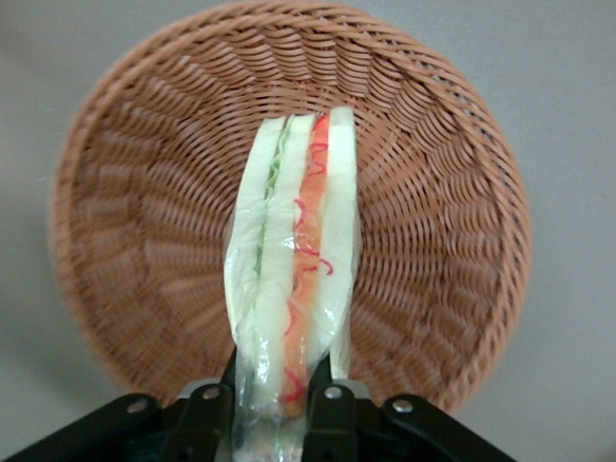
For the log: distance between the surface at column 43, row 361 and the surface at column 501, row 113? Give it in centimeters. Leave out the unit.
40.9
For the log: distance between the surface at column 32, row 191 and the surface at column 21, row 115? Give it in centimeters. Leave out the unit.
5.6
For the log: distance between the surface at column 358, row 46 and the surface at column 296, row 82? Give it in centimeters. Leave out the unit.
5.6
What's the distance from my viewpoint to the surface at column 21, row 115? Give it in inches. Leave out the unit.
11.9
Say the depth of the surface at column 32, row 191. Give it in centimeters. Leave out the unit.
31.4
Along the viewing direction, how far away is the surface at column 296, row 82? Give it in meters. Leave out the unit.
0.263
